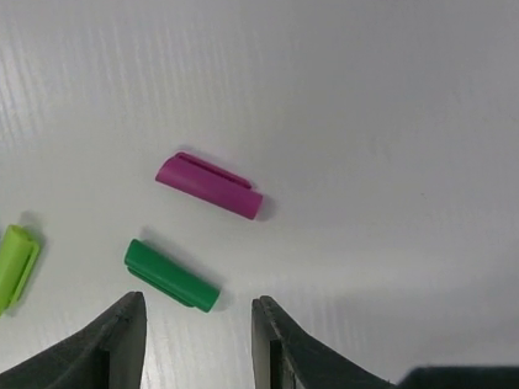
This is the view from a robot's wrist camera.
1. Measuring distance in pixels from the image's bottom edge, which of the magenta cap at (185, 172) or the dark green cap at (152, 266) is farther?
The magenta cap.
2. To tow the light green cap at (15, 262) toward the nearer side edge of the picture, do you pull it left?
Yes.
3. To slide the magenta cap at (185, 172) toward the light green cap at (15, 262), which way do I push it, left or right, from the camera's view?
Left.
